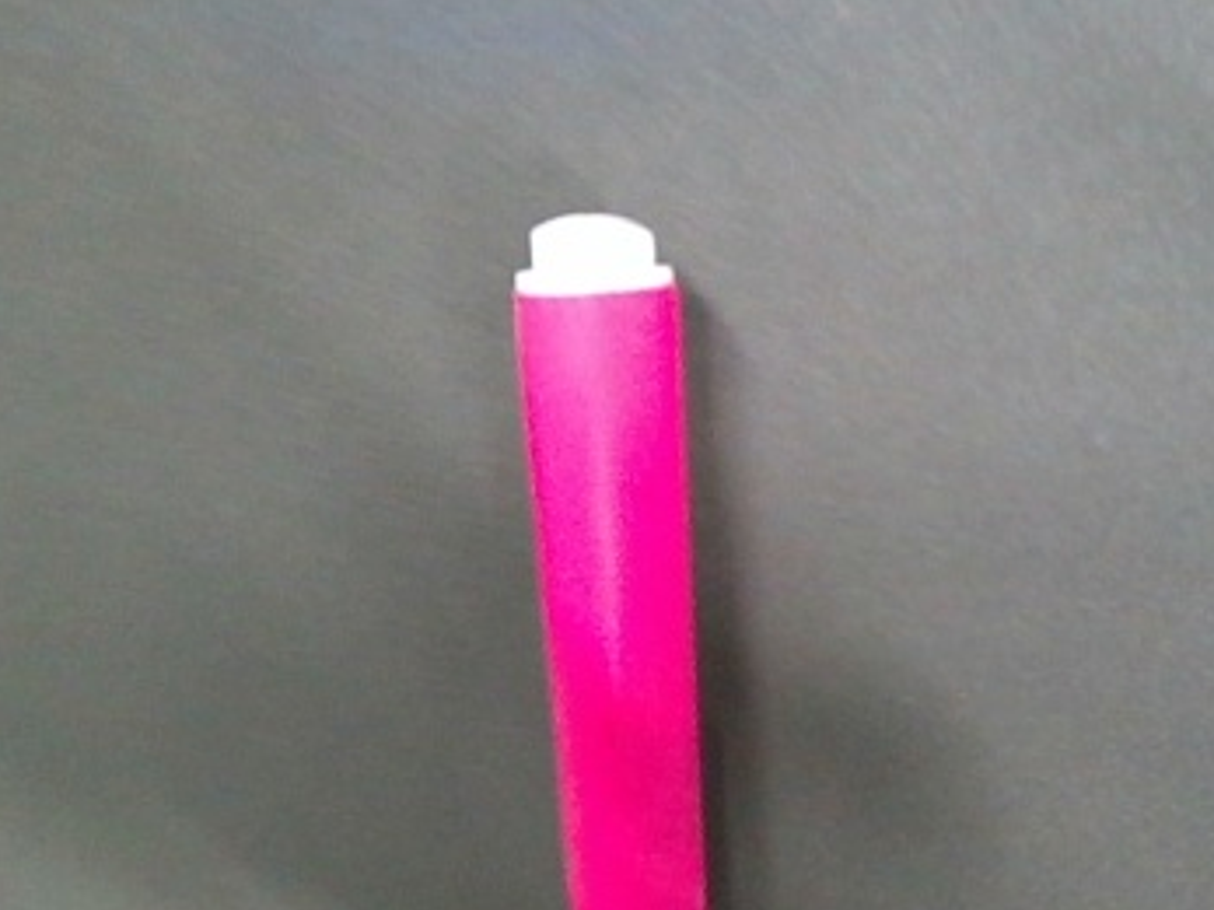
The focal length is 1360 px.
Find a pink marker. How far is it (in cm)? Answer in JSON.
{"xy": [596, 302], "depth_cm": 11.6}
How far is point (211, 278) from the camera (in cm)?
15.1
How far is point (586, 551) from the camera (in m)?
0.124
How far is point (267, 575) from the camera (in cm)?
16.2
